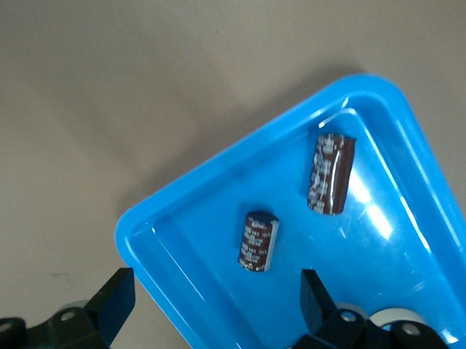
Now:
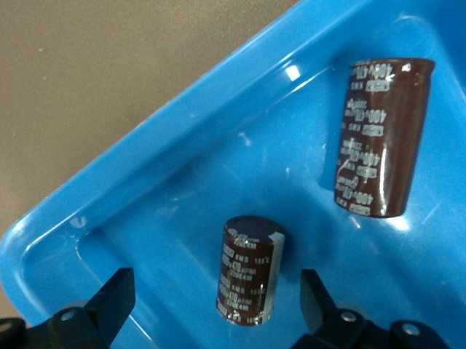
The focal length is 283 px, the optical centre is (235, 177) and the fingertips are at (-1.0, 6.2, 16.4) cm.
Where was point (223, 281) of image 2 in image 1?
[243, 246]
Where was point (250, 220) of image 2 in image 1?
[261, 213]
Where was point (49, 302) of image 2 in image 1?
[143, 258]
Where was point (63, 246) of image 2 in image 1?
[148, 225]
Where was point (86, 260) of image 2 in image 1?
[158, 235]
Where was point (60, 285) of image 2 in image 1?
[147, 249]
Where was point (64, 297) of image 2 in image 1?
[148, 256]
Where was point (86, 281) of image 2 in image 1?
[159, 248]
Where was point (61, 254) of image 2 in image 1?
[145, 230]
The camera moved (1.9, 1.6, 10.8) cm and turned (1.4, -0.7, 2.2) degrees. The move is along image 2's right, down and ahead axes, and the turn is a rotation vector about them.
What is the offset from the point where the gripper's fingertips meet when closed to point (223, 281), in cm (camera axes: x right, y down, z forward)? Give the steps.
Same point in image 1: (243, 246)
Lens distortion: small
Corrected for the turn = (243, 246) rotated by (-1.4, 0.7, -2.2) degrees = (249, 253)
Parallax in y = 253 - 281 = -28 px
Pixels from centre = 253 - 177 = 76 px
Depth = (focal length * move down - pixels from centre * move ahead) / parallax = (283 * 1.6 - 76 * 10.8) / (-28) = (452.8 - 820.8) / (-28) = -368 / (-28) = 13.1 cm
Right of the camera = (x - centre x) * depth / focal length = (223 - 235) * 13.1 / 283 = -0.6 cm
Down from the camera = (y - centre y) * depth / focal length = (281 - 177) * 13.1 / 283 = 4.8 cm
Offset = (right, down, depth) - fingertips = (-0.6, 4.8, 13.1) - (-1.0, 6.2, 16.4) = (0.4, -1.4, -3.3) cm
Between the fingers? maybe
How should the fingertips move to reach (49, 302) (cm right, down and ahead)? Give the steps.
Same point in image 1: (143, 258)
Lens distortion: small
Corrected for the turn = (143, 258) rotated by (-1.4, 0.7, -2.2) degrees = (149, 269)
Parallax in x = 149 - 49 = 100 px
Pixels from centre = 149 - 235 = -86 px
Depth = (focal length * move right - pixels from centre * move ahead) / parallax = (283 * 1.9 - (-86) * 10.8) / 100 = (537.7 - (-928.8)) / 100 = 1466.5 / 100 = 14.7 cm
Right of the camera ~ -9.8 cm
Down from the camera ~ 6.6 cm
Offset = (right, down, depth) - fingertips = (-9.8, 6.6, 14.7) - (-1.0, 6.2, 16.4) = (-8.8, 0.4, -1.7) cm
Between the fingers? no
